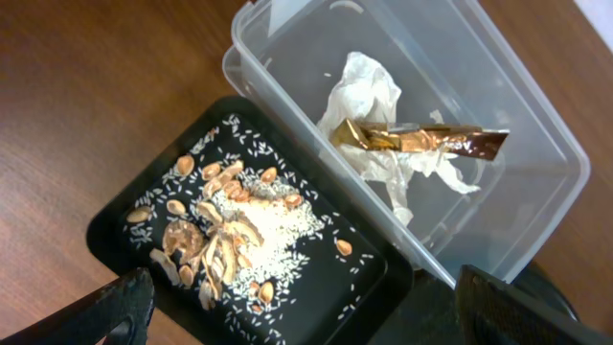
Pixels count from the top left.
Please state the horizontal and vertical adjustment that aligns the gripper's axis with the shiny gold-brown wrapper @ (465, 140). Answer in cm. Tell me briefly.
Move 15 cm right and 3 cm down.
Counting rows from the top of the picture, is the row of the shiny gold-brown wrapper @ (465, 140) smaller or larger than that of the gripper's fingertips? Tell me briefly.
The row number is smaller for the shiny gold-brown wrapper @ (465, 140).
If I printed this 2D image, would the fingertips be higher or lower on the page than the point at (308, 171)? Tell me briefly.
The fingertips are lower in the 2D image.
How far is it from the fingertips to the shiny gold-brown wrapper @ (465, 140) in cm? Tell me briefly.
roughly 26 cm
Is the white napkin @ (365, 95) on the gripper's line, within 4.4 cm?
No
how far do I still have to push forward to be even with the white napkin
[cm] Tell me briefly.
26 cm from the fingertips.
